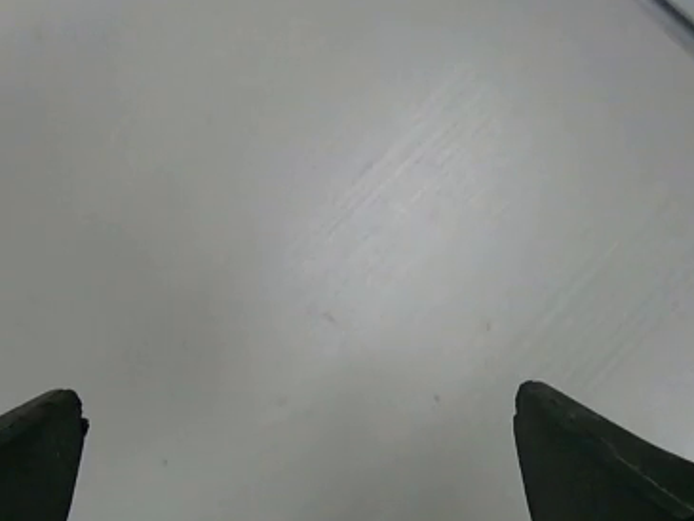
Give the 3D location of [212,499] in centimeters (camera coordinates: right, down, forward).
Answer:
(-6.0, 10.7, 32.8)

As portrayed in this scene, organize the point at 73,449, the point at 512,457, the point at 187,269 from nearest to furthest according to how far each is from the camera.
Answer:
the point at 73,449, the point at 512,457, the point at 187,269

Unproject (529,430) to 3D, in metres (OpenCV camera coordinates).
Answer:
(0.034, 0.032, 0.139)

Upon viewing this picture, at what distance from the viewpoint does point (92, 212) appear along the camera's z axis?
0.344 m

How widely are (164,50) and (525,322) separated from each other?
0.203 metres

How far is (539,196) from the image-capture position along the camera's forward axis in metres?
0.325

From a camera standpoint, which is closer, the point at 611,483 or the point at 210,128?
the point at 611,483

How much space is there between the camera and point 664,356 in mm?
314

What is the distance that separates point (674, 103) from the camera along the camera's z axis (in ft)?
1.056

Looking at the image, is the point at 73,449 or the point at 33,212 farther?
the point at 33,212

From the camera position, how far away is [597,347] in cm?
31.7

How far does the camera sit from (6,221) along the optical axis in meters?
0.348

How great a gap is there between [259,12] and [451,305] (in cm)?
15.7

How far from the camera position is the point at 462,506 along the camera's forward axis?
31.7cm

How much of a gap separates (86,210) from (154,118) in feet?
0.172

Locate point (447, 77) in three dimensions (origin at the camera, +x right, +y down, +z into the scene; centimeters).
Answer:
(4.4, -7.9, 33.3)

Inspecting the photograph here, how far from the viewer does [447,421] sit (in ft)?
1.051

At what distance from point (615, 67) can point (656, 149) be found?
39mm

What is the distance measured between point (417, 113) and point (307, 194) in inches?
2.35

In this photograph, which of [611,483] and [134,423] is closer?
[611,483]

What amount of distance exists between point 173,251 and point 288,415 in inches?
3.53

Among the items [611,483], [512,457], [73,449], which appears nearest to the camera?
[611,483]

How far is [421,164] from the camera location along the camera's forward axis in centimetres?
33.1
